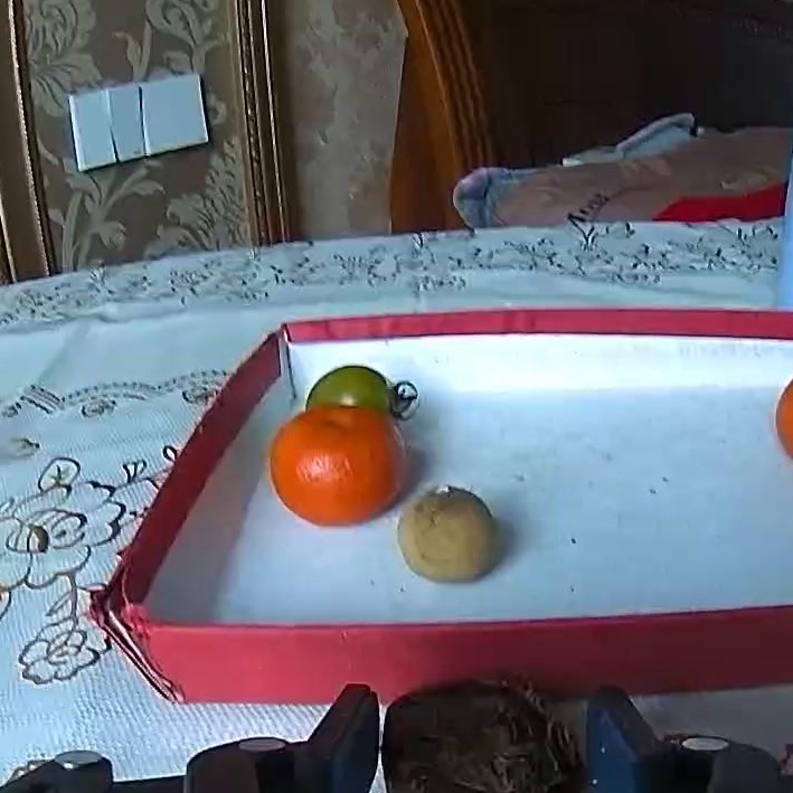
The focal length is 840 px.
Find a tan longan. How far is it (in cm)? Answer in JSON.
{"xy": [445, 532], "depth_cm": 23.4}
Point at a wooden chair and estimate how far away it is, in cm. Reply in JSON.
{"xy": [548, 60], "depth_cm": 126.2}
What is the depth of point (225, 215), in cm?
99.5
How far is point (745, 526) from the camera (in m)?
0.268
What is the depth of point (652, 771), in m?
0.104
